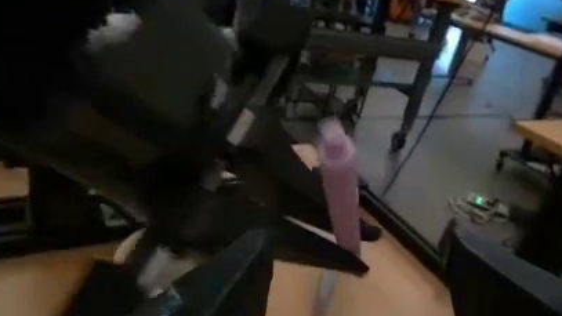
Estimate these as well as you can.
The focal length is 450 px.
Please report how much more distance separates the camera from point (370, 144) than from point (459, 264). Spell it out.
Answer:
two hundred seventy-six centimetres
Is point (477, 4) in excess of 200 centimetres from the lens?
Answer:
yes
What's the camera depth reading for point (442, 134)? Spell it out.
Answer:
three hundred twenty-six centimetres
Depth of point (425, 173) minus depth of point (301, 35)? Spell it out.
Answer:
two hundred thirty-nine centimetres
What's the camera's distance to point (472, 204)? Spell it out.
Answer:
two hundred thirty-five centimetres
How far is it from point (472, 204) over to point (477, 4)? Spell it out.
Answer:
two hundred fifty centimetres
